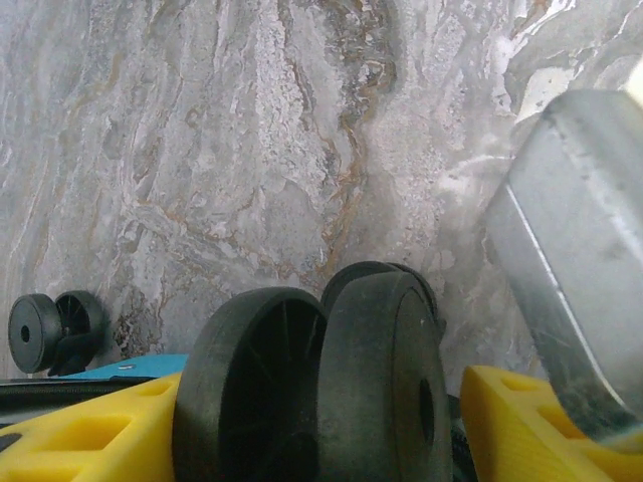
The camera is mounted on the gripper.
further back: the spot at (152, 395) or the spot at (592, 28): The spot at (592, 28)
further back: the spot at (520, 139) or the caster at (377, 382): The spot at (520, 139)
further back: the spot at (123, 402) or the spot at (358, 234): The spot at (358, 234)
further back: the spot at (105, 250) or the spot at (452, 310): The spot at (105, 250)
